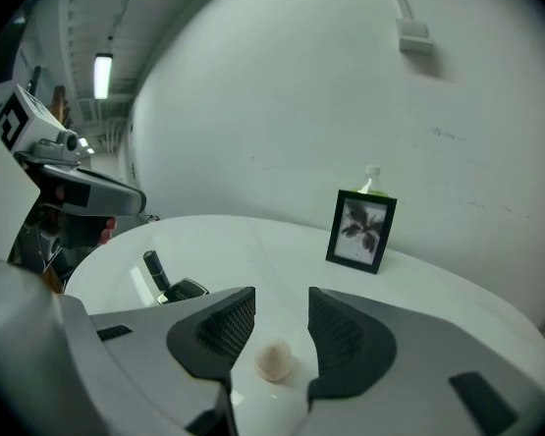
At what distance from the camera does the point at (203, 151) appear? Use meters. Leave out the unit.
0.723
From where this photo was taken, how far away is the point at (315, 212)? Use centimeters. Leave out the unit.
45.9
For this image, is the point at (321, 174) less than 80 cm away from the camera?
yes
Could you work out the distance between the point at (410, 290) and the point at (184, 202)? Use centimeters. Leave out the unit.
124.9
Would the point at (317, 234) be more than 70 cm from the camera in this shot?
no
